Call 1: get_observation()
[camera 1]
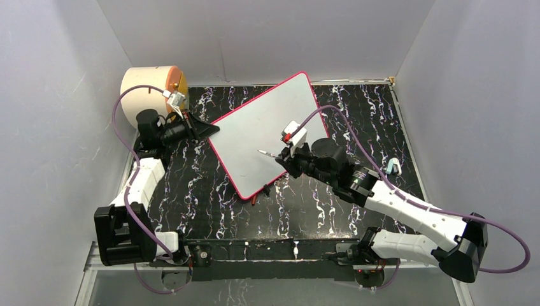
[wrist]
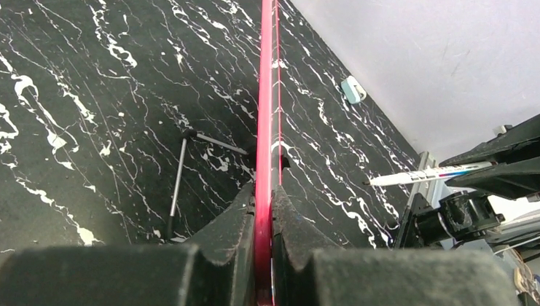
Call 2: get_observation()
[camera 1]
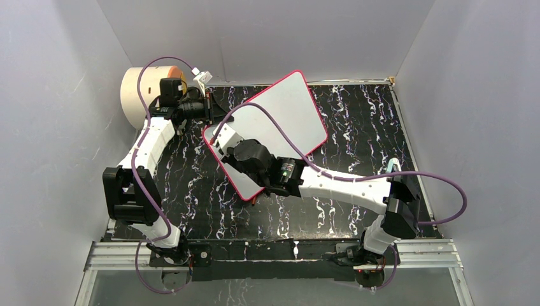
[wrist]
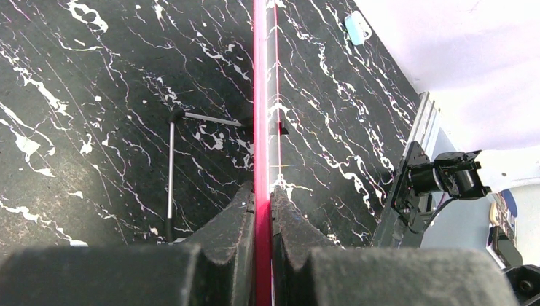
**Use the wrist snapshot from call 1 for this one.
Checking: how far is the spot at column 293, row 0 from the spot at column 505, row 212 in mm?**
Approx. 691 millimeters

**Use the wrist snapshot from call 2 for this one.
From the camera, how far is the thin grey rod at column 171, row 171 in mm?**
Approx. 359 millimeters

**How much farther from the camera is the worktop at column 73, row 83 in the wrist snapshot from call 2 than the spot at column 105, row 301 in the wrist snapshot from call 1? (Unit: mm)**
288 millimeters

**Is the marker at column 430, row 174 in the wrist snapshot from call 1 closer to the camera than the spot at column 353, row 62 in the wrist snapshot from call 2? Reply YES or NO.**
YES

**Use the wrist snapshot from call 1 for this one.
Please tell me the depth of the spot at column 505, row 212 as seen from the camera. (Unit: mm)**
Approx. 552 millimeters

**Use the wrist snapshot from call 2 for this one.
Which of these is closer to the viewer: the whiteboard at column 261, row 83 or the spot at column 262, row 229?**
The spot at column 262, row 229

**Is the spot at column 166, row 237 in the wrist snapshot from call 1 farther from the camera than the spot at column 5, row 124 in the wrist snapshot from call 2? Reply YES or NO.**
YES

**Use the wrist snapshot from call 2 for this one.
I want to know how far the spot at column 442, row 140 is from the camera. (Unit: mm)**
Approx. 825 millimeters

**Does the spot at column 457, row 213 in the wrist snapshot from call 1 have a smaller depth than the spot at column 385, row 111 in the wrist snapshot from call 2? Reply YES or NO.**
YES

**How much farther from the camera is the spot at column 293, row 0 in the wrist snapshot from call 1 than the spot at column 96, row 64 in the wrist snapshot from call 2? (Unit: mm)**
507 millimeters

